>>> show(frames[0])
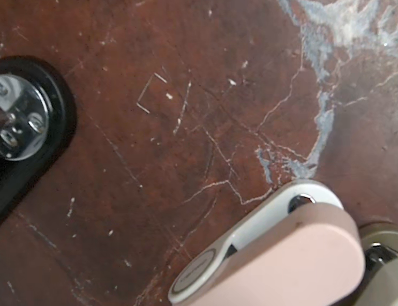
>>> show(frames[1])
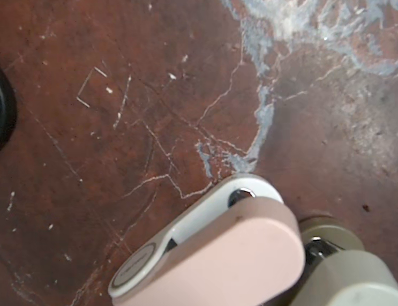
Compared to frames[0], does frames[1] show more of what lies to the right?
Yes
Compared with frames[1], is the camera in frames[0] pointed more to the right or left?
Left
